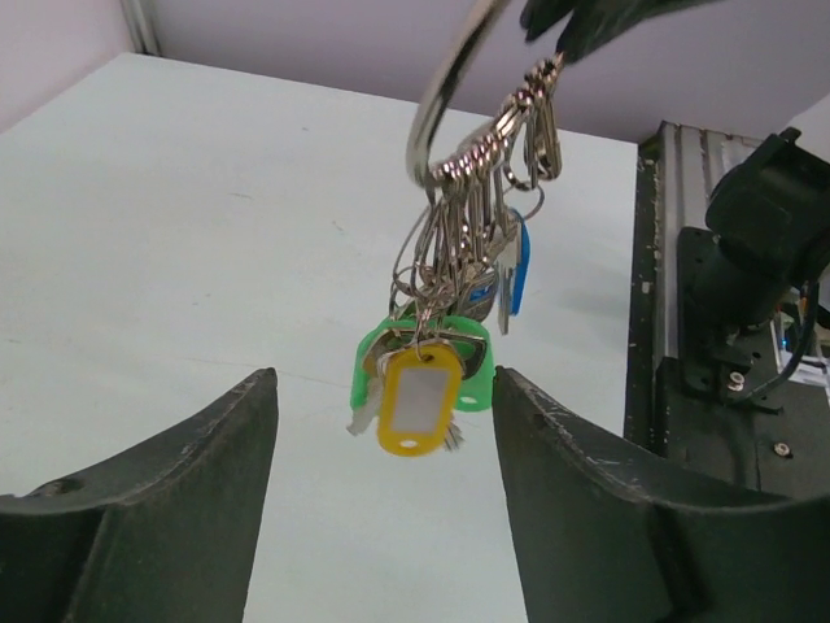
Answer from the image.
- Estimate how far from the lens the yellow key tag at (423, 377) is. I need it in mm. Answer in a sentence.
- From where the picture was taken, the yellow key tag at (423, 377) is about 167 mm away.
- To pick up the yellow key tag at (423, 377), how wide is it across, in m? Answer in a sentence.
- To fit around the yellow key tag at (423, 377), the fingers should spread 0.022 m.
